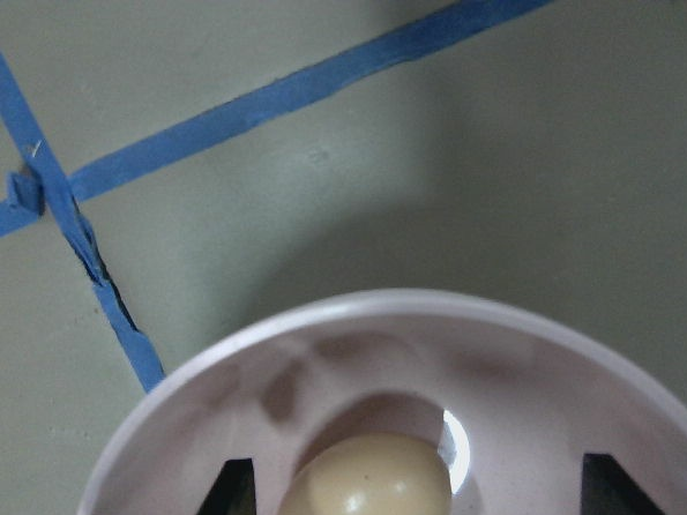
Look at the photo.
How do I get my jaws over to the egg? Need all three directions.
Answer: left 0.012 metres; down 0.002 metres; back 0.011 metres
